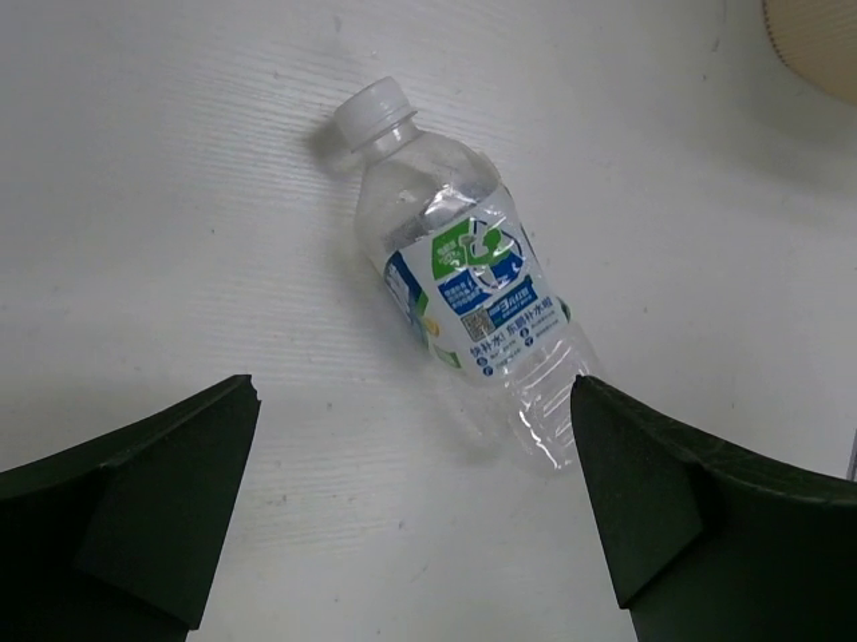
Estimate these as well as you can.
Looking at this frame, how far are the fingertips from the beige bin seen at (813,32)? (in meters) Roughly is fine. Tell me briefly. Looks like 0.37 m.
What is the lateral distance, with direction, from the gripper tips to the bottle seen at (445,240)? (in meters) Roughly is fine. Tell me briefly. Roughly 0.01 m right.
How far forward along the gripper's axis does the bottle seen at (445,240) sit relative to the gripper's fingertips? (in meters) Roughly is fine. Tell me briefly. I'd say 0.07 m.
